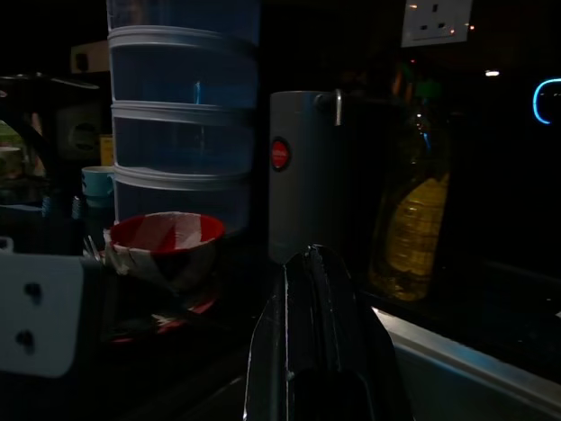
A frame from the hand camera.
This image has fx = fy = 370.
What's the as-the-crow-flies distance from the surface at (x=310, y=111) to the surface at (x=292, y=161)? The Euclidean distance from the surface at (x=310, y=111) to the surface at (x=292, y=161) measures 6.8 cm.
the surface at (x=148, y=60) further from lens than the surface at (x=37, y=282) yes
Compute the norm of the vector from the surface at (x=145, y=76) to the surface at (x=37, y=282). The distance separating the surface at (x=145, y=76) and the surface at (x=37, y=282) is roughly 49.5 cm.
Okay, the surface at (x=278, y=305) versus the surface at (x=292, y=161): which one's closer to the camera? Of the surface at (x=292, y=161) and the surface at (x=278, y=305), the one nearer the lens is the surface at (x=278, y=305).
